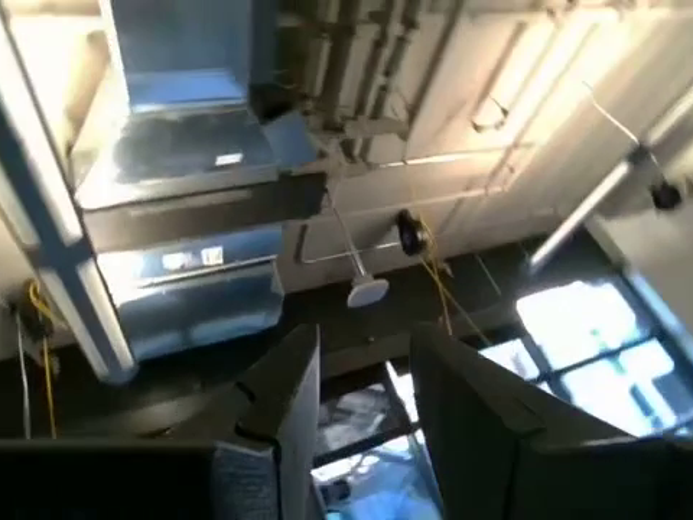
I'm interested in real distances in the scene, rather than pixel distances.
As the crow flies, point [195, 179] to point [638, 188] is 312 centimeters.
As the crow flies, point [608, 26] to point [417, 80] is 94 centimeters.
As the crow flies, point [406, 143] to point [249, 200] is 91 centimeters.
The picture puts point [406, 143] at a depth of 237 centimeters.
